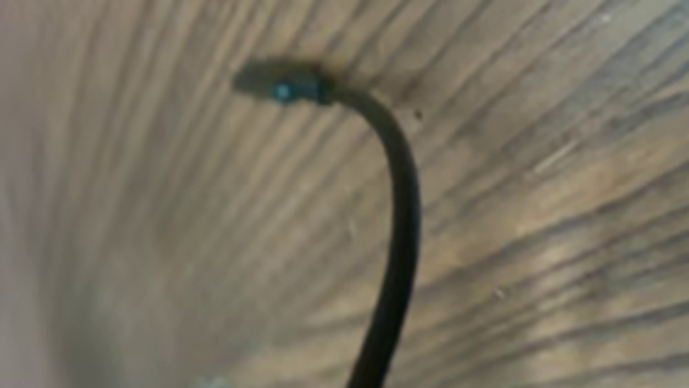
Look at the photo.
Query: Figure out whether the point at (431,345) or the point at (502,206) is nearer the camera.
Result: The point at (502,206)
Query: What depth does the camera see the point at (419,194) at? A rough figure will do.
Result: 183 millimeters
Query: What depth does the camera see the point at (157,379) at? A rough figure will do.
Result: 330 millimeters
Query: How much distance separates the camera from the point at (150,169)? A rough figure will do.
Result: 277 millimeters
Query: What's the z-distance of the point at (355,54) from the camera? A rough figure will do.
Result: 184 millimeters
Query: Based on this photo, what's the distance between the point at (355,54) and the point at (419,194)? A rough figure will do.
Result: 35 millimeters
